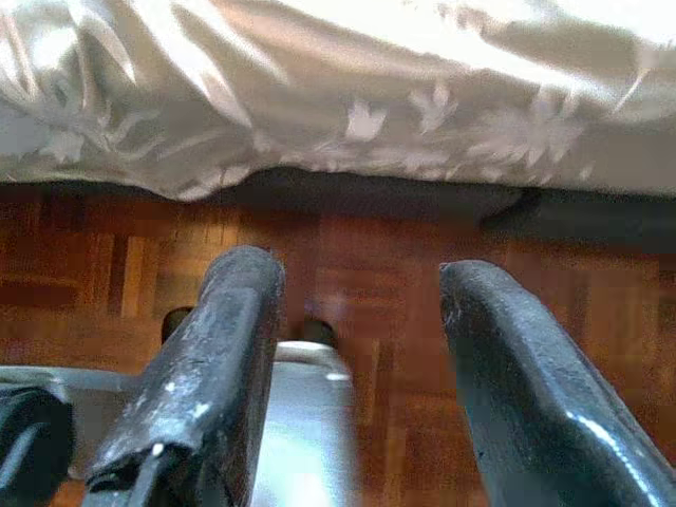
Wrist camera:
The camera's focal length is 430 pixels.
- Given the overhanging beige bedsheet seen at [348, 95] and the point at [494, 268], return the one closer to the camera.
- the point at [494, 268]
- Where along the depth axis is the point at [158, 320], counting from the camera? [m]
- about 0.687m
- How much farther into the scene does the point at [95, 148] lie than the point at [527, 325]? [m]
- about 0.288m
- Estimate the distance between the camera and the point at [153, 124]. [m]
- about 0.316m
